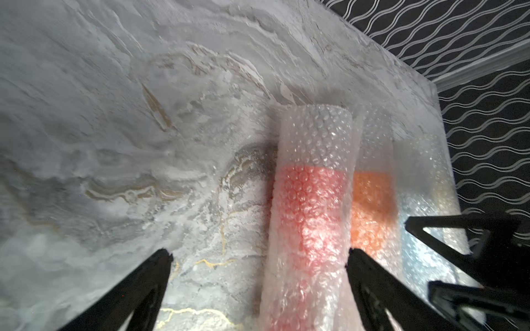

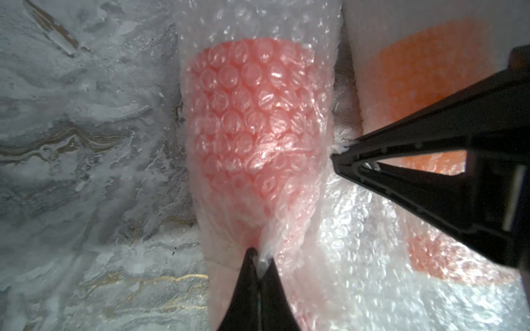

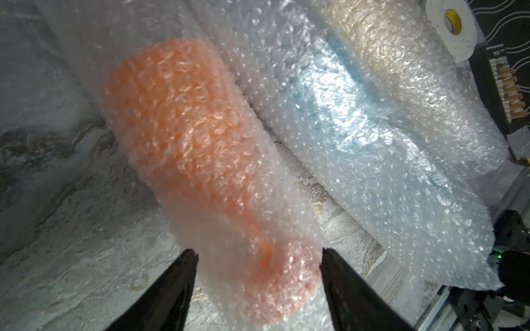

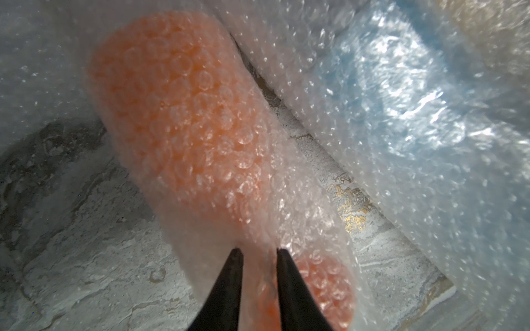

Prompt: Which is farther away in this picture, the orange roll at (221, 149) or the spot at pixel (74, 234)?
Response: spot at pixel (74, 234)

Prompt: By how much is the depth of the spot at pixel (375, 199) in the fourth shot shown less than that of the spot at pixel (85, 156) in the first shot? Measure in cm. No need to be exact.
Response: 3

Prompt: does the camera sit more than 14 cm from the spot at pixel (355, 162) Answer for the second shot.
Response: no

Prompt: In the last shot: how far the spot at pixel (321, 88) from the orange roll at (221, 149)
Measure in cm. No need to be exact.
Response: 6

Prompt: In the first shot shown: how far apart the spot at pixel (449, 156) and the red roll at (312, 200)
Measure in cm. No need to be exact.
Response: 70

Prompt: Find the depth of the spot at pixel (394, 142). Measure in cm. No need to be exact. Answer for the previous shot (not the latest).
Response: 14

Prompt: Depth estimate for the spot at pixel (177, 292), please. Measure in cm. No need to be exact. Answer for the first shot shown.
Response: 18

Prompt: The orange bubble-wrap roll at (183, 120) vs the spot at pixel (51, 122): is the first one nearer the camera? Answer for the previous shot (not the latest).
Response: yes

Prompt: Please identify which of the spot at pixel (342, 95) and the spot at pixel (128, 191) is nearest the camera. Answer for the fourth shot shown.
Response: spot at pixel (342, 95)

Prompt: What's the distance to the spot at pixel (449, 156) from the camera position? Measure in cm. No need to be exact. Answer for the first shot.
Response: 61

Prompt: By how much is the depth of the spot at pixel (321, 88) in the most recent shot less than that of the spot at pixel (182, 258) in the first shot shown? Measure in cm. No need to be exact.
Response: 8

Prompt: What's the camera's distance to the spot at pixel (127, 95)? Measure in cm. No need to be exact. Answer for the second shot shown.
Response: 15

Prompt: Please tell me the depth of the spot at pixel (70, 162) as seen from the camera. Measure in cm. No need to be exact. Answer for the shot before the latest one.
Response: 15

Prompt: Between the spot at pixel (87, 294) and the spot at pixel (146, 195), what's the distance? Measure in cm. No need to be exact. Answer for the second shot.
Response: 7

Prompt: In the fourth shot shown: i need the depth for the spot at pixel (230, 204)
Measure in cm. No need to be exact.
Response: 10

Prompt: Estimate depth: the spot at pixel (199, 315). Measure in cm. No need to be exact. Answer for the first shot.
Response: 19

